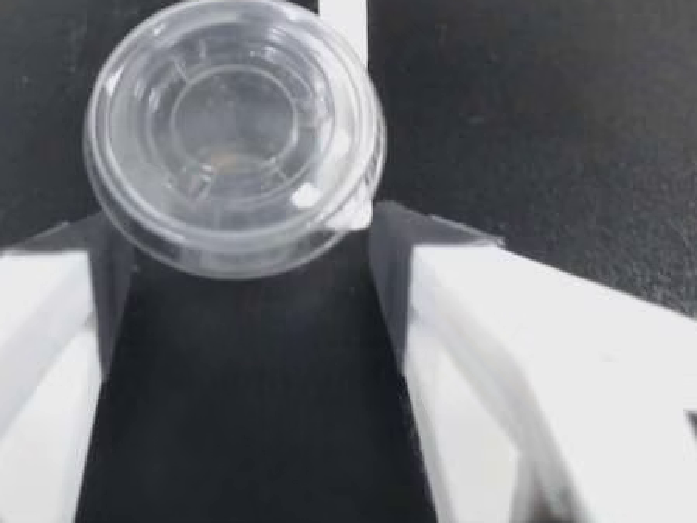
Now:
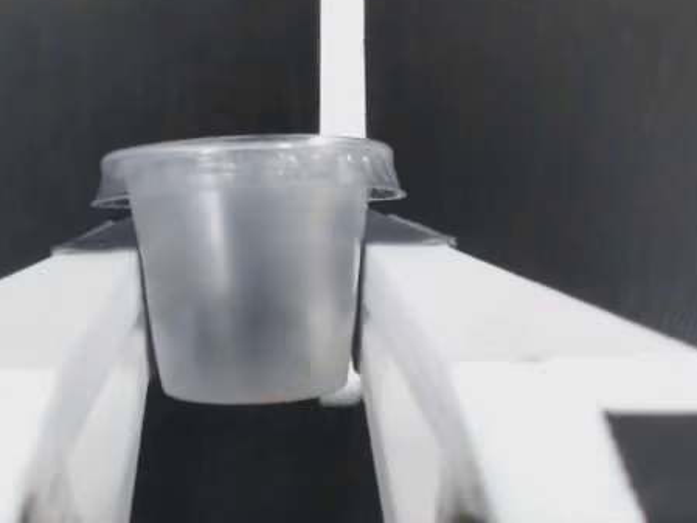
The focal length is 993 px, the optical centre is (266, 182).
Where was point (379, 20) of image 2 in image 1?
out of view
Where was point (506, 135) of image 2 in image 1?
out of view
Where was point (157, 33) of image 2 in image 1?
out of view
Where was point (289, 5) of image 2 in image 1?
out of view
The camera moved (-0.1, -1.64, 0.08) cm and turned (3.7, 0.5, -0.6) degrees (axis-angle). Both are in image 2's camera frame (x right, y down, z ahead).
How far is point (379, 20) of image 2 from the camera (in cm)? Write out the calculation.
Same point in image 1: out of view, so can't triangulate
Depth ≈ 20.8 cm
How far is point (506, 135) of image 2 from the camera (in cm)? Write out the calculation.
Same point in image 1: out of view, so can't triangulate
Depth ≈ 19.6 cm
